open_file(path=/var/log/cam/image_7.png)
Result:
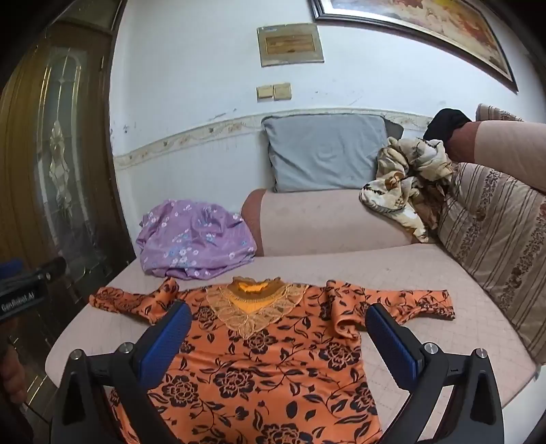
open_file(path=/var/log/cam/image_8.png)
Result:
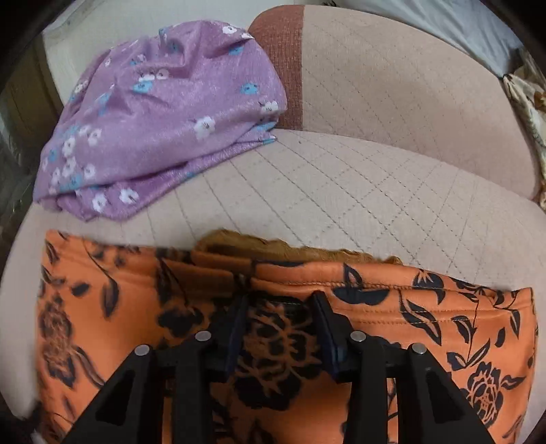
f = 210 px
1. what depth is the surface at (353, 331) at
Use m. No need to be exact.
0.08 m
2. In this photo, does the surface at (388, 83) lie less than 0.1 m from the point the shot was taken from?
no
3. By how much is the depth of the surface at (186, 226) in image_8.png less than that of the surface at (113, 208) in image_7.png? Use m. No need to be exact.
0.85 m
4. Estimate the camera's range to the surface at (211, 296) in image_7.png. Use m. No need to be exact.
0.56 m
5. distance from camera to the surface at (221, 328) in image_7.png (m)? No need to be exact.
0.45 m
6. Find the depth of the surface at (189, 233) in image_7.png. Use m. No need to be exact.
0.81 m
